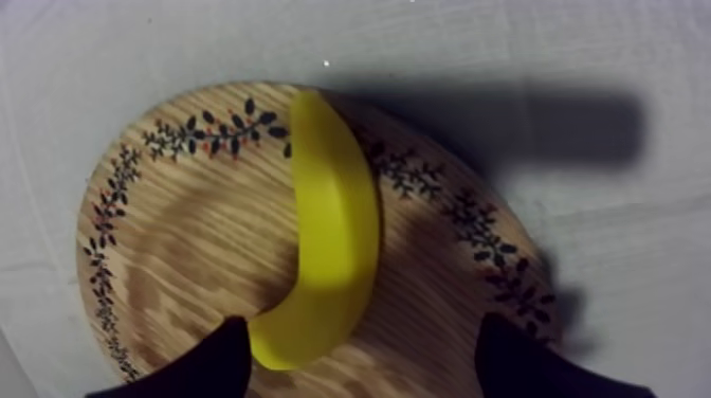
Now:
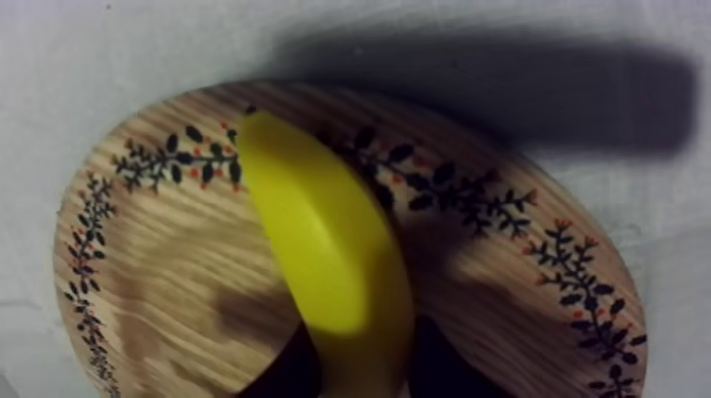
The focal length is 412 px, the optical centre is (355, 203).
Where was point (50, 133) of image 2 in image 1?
[89, 113]
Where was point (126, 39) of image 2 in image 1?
[161, 45]
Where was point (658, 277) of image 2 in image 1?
[566, 248]
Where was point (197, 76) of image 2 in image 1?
[212, 77]
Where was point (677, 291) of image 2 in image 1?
[587, 263]
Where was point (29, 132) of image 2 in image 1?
[70, 112]
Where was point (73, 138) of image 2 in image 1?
[109, 118]
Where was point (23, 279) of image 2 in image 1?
[43, 241]
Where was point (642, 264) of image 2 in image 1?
[550, 234]
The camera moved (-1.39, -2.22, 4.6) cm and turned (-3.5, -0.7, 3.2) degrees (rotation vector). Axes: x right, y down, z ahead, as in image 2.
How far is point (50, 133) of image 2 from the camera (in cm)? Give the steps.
In image 1: (89, 113)
Lens distortion: too large to triangulate
Estimated depth ≈ 14.1 cm
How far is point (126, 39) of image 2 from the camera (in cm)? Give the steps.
In image 1: (161, 45)
Lens distortion: too large to triangulate
Estimated depth ≈ 11.9 cm
